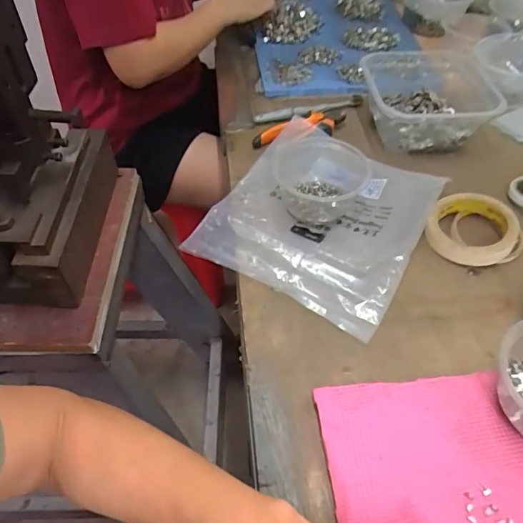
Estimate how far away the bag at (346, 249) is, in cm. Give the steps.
Endpoints: (208, 211), (389, 304)
Real size ≈ 24.6 cm
Size in the image = sqrt((389 - 208)^2 + (304 - 211)^2) = 203 px
Focal length ≈ 450 px
Distance = focal length * real size / size in the image = 450 * 24.6 / 203 = 54.5 cm
